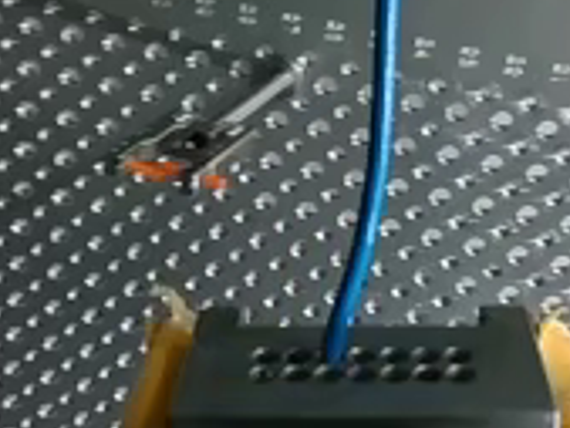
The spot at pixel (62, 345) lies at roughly 52.9 cm from the camera.
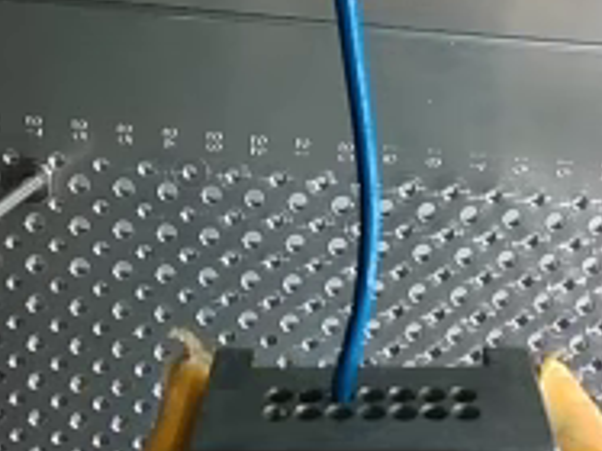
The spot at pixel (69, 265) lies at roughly 46.0 cm from the camera.
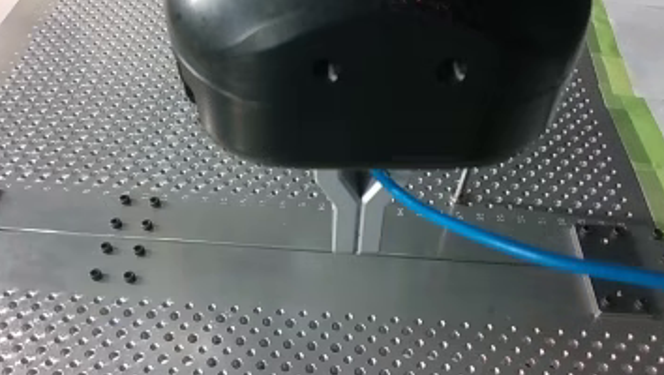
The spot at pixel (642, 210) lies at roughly 59.0 cm from the camera.
